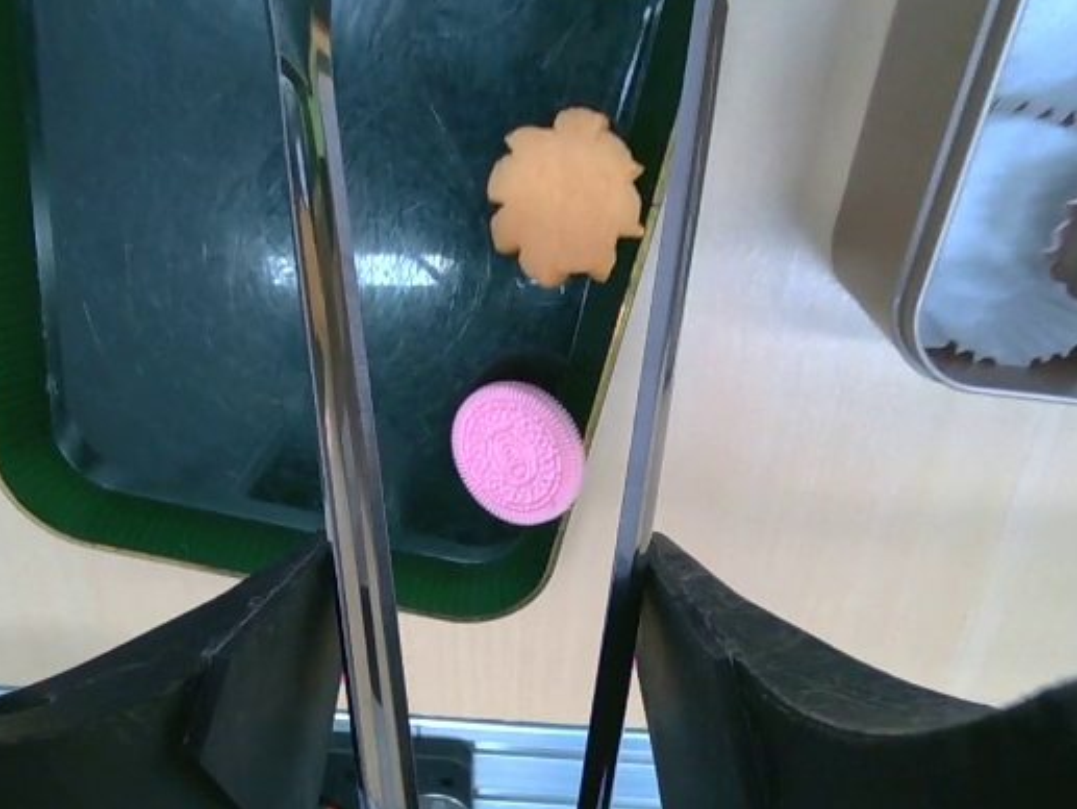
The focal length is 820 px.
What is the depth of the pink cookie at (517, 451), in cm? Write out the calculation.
True size ~ 4.4 cm
Edges: (500, 382), (536, 523)
Size in the image = sqrt((536 - 500)**2 + (523 - 382)**2) = 146 px
Distance = focal length * true size / size in the image = 820 * 4.4 / 146 = 24.7 cm
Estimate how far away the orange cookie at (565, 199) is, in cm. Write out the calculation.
True size ~ 4.1 cm
Edges: (565, 109), (565, 280)
Size in the image = 280 - 109 = 171 px
Distance = focal length * true size / size in the image = 820 * 4.1 / 171 = 19.7 cm
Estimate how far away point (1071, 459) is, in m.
0.255
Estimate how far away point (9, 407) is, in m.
0.248
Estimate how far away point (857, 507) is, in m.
0.268
